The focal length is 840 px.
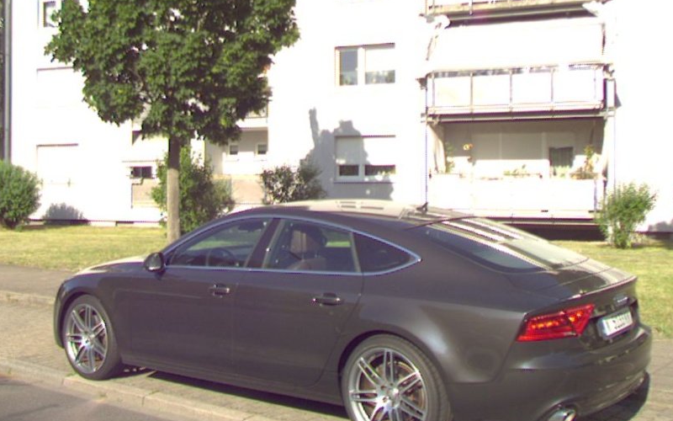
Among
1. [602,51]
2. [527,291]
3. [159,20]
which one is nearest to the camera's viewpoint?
[527,291]

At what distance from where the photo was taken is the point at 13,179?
86.7 ft

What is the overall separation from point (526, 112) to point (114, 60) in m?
12.5

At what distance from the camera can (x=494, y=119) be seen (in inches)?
915

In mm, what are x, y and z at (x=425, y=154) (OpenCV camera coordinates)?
(2448, -1545, 23916)

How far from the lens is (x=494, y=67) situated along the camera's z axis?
75.5 feet

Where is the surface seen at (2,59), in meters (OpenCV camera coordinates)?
(-12.58, -5.50, 30.31)

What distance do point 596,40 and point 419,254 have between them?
18791mm

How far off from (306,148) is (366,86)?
8.81 ft

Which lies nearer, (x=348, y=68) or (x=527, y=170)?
(x=527, y=170)

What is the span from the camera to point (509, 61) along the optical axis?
2292 cm

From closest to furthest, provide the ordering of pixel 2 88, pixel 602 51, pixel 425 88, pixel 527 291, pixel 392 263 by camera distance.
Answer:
pixel 527 291 → pixel 392 263 → pixel 602 51 → pixel 425 88 → pixel 2 88

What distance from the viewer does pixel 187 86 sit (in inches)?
545

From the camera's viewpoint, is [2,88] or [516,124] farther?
[2,88]

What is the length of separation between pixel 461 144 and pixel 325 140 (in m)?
4.15

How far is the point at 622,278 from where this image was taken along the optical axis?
5396 millimetres

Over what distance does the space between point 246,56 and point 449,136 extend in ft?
38.7

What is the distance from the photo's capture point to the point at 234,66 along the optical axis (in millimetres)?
14495

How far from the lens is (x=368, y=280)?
5.18 metres

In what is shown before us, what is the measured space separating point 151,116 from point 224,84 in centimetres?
138

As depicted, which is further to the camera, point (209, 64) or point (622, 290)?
point (209, 64)

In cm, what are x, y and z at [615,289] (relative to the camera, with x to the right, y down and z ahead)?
(159, 43, 504)

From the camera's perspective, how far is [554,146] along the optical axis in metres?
24.8
